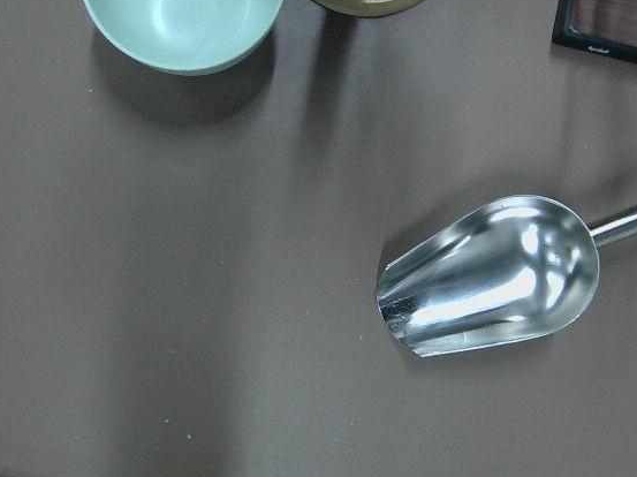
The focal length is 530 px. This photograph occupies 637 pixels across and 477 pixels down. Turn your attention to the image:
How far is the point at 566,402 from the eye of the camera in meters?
0.399

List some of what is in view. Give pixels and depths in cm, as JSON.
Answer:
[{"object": "metal scoop", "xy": [490, 275], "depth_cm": 37.1}]

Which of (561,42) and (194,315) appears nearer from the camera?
(194,315)

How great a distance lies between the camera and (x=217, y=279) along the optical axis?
0.386 metres

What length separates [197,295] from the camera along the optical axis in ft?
1.263

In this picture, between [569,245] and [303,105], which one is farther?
[303,105]

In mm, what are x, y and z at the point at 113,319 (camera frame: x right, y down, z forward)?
(-147, 58, 380)

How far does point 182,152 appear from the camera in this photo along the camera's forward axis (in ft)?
1.278

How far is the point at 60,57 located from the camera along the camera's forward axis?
1.270ft

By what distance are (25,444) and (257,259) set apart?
8.21 inches

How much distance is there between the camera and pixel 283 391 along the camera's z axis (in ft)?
1.265

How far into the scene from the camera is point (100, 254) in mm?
382

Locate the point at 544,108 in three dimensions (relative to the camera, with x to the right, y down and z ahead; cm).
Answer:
(17.2, -9.9, 40.9)

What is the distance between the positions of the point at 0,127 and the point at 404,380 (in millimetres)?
348

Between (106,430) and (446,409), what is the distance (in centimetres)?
24.5

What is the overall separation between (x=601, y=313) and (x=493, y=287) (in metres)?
0.100

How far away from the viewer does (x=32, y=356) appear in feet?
1.231
